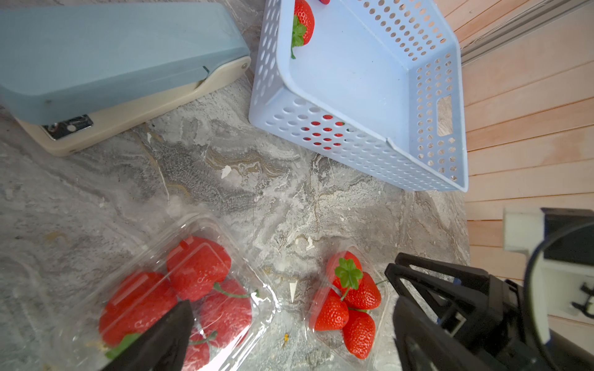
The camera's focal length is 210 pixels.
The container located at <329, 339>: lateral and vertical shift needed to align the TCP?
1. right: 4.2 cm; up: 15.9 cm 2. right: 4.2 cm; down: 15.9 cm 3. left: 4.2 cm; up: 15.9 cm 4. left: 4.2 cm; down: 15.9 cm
2
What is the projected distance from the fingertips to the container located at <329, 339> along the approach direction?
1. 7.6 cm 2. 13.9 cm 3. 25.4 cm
1
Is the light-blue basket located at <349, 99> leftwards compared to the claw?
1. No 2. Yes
1
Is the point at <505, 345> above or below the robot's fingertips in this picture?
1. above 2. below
2
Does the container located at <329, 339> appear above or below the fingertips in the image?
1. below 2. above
1
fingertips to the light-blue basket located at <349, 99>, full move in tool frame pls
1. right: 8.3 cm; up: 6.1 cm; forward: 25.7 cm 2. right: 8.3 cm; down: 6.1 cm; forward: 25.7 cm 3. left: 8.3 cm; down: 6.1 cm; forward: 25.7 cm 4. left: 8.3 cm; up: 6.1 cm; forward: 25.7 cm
1
